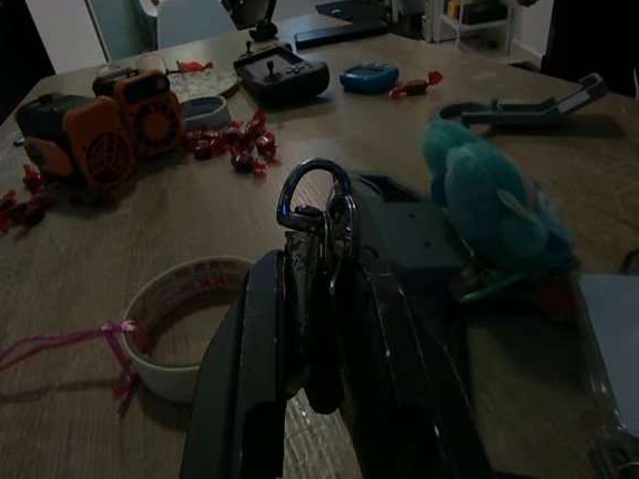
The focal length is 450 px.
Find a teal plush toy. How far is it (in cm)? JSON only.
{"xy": [501, 211], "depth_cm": 19.0}
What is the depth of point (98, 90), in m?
0.46
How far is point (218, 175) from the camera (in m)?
0.40
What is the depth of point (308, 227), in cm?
9.6
